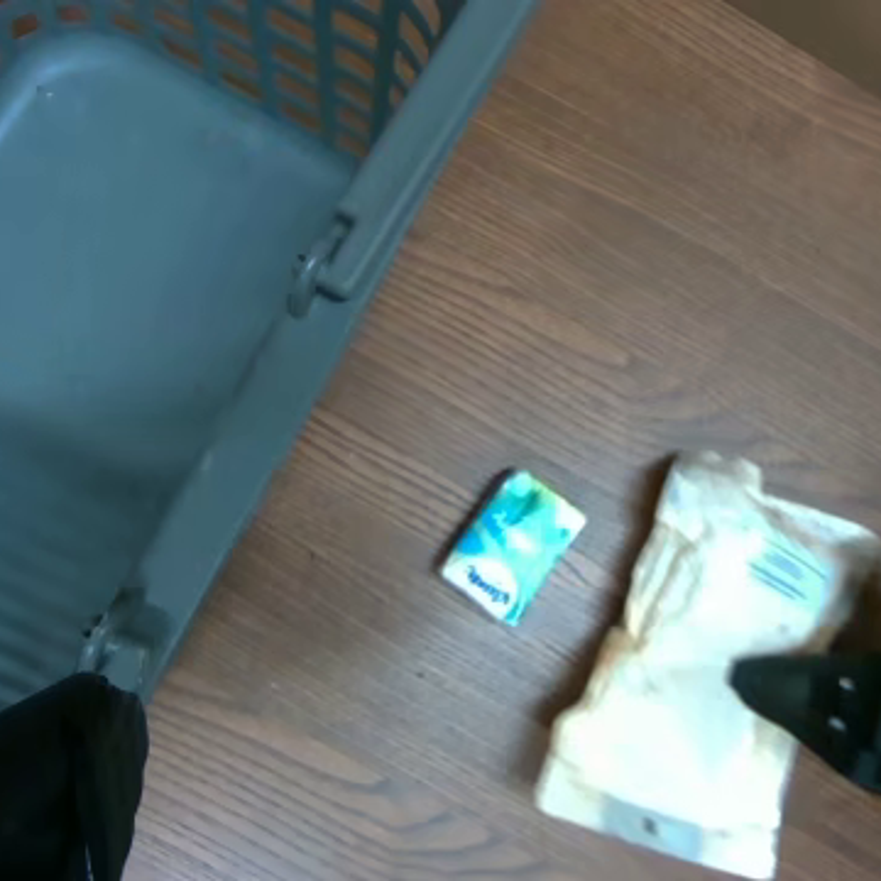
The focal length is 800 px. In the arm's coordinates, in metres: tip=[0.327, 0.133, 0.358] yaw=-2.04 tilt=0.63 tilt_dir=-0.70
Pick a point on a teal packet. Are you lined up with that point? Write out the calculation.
Teal packet: at (524, 527)
Where the gripper would land if it went straight down: (399, 597)
Offset right in the image ≈ 0.065 m
Offset up in the image ≈ 0.040 m
Image right, in the arm's axes = (cos(yaw), sin(yaw)) = (cos(-2.04), sin(-2.04)) = (-0.452, -0.892)
Image up, in the arm's axes = (-sin(yaw), cos(yaw)) = (0.892, -0.452)
Move = offset right × image right + offset up × image up = 0.065 × (-0.452, -0.892) + 0.040 × (0.892, -0.452) = (0.006, -0.076) m
Target = tip + move = (0.327, 0.133) + (0.006, -0.076) = (0.333, 0.057) m
Length of the move = √(0.006² + (-0.076)²) = 0.076 m
Lined up (within 0.02 m)? 0.076 ≥ 0.02, so no
